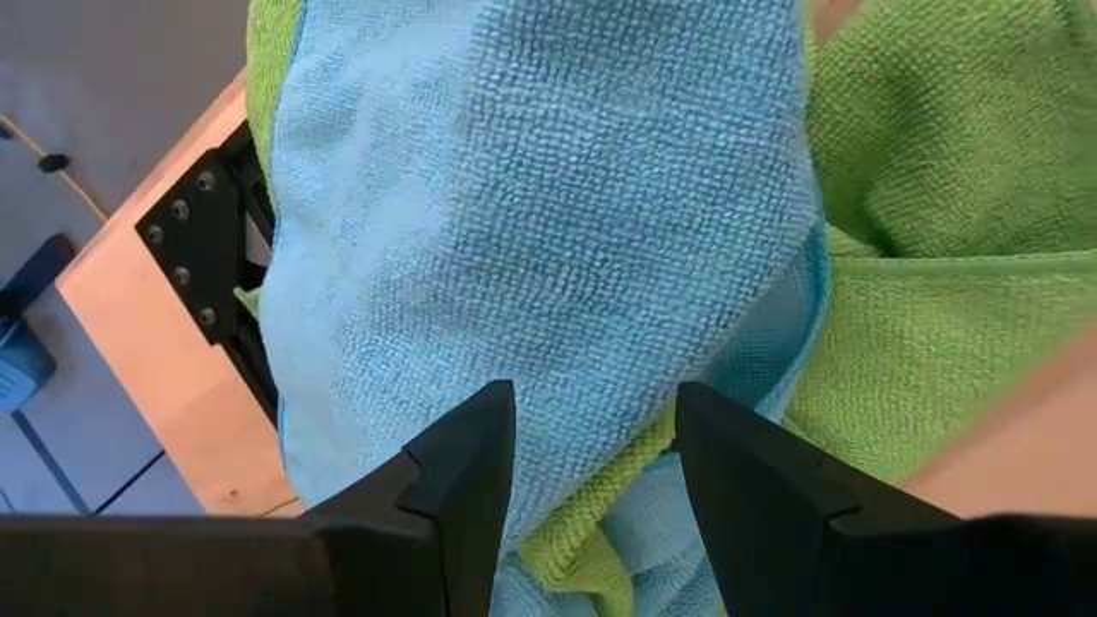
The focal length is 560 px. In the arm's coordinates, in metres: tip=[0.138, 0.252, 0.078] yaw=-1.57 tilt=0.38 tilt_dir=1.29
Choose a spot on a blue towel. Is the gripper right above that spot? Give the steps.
Blue towel: at (551, 233)
Spot straight below the gripper: (606, 406)
Gap right in the image ~ -0.012 m
Gap up in the image ~ 0.034 m
Image right, in the arm's axes = (cos(yaw), sin(yaw)) = (cos(-1.57), sin(-1.57)) = (0.001, -1.000)
Image up, in the arm's axes = (-sin(yaw), cos(yaw)) = (1.000, 0.001)
Move = gap right * image right + gap up * image up = -0.012 * (0.001, -1.000) + 0.034 * (1.000, 0.001) = (0.034, 0.012) m
Target = tip + move = (0.138, 0.252) + (0.034, 0.012) = (0.172, 0.264) m
Distance to move = sqrt(0.034**2 + 0.012**2) = 0.036 m
Lined up (within 0.02 m)? 0.036 >= 0.02, so no
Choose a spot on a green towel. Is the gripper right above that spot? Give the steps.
Green towel: at (953, 113)
Spot straight below the gripper: (606, 406)
Gap right in the image ~ 0.066 m
Gap up in the image ~ 0.060 m
Image right, in the arm's axes = (cos(yaw), sin(yaw)) = (cos(-1.57), sin(-1.57)) = (0.001, -1.000)
Image up, in the arm's axes = (-sin(yaw), cos(yaw)) = (1.000, 0.001)
Move = gap right * image right + gap up * image up = 0.066 * (0.001, -1.000) + 0.060 * (1.000, 0.001) = (0.060, -0.066) m
Target = tip + move = (0.138, 0.252) + (0.060, -0.066) = (0.198, 0.186) m
Distance to move = sqrt(0.060**2 + (-0.066)**2) = 0.089 m
Lined up (within 0.02 m)? 0.089 >= 0.02, so no
